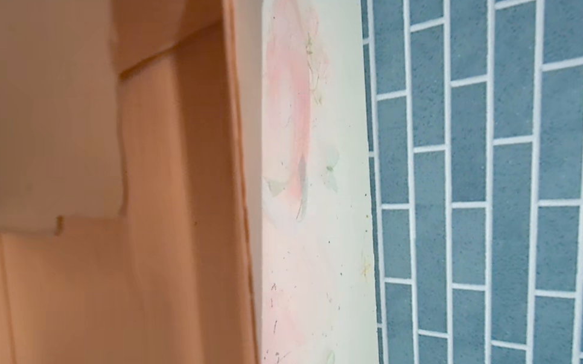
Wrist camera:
Prompt: What is the distance between the camera and the surface at [471, 258] in cm? A rough figure will do. Reply in plain English.
Response: I'd say 51 centimeters.

Prompt: So how far away from us is the surface at [301, 48] in this picture in cm? A rough figure will do. Reply in plain English.
Response: Estimated at 40 centimeters.

Prompt: Range to the surface at [493, 219] in cm? A rough figure will do. Reply in plain English.
Response: Somewhere near 49 centimeters.

Prompt: What depth would a depth sensor at the camera report for the surface at [421, 140] in cm? A rough figure will do. Reply in plain English.
Response: Depth: 52 centimeters.

Prompt: How much distance separates the camera from the surface at [376, 218] in cm? A rough figure will do. Reply in plain English.
Response: Its depth is about 56 centimeters.

Prompt: Depth estimate for the surface at [395, 119], please. Answer in cm. A rough figure will do. Reply in plain English.
Response: Maybe 54 centimeters.

Prompt: Find the depth of the surface at [483, 288]. Answer in cm. A rough figure will do. Reply in plain English.
Response: About 50 centimeters.

